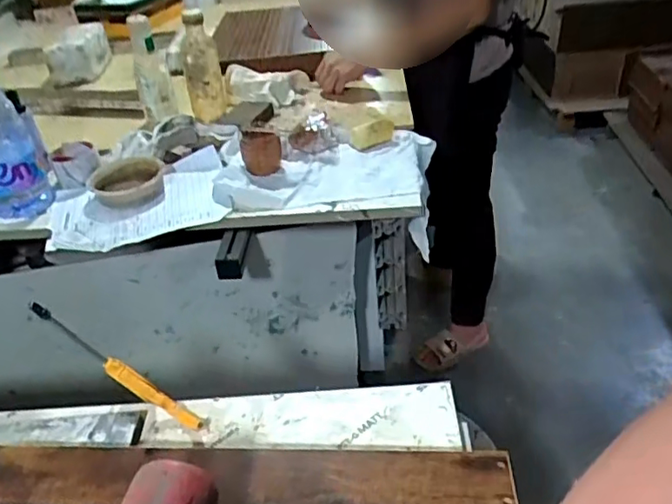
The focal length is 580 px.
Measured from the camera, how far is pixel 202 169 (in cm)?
101.5

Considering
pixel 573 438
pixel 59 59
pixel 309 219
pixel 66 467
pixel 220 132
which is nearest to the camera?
pixel 66 467

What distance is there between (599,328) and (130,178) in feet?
4.59

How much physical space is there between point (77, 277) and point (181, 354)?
0.965 ft

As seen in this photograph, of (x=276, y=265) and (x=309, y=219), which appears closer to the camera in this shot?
(x=309, y=219)

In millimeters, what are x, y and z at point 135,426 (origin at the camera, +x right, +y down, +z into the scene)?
(-193, 168, 561)

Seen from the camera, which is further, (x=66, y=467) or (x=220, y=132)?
(x=220, y=132)

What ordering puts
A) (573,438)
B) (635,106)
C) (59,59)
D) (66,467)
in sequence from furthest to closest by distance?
(635,106) → (573,438) → (59,59) → (66,467)

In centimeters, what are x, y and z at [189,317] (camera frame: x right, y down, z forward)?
(-30.0, 13.4, 119.0)

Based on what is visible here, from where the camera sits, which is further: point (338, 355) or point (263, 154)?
point (338, 355)

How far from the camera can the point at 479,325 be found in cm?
176.6

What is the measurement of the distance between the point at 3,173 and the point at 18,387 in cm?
54.6

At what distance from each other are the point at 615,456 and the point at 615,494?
0.080 ft

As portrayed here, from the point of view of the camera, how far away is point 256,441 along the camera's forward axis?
0.55m

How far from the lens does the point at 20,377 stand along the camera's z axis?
3.910 feet

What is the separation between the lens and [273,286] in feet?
3.88

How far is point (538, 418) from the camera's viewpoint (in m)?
1.51

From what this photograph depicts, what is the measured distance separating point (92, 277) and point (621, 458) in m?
0.94

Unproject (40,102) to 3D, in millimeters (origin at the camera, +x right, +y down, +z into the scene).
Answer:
(-640, -325, 1261)

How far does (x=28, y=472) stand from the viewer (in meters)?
0.50

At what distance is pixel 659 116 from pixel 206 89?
163.1 cm

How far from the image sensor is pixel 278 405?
0.57 meters

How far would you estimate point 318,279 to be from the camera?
1191mm
